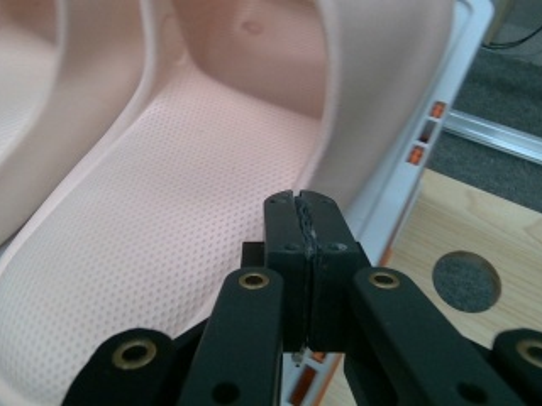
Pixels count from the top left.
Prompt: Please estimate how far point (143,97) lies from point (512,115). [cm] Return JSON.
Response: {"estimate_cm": 126.6}

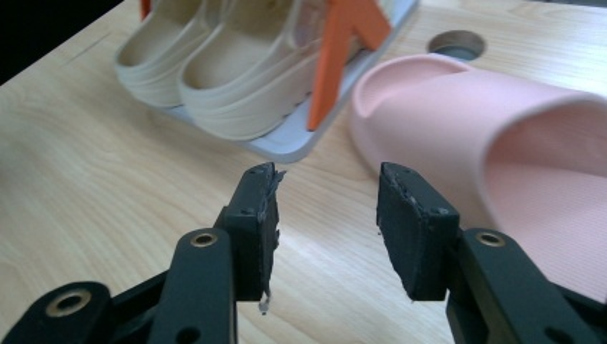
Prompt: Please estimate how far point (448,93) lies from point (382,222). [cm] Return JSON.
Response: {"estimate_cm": 9.7}

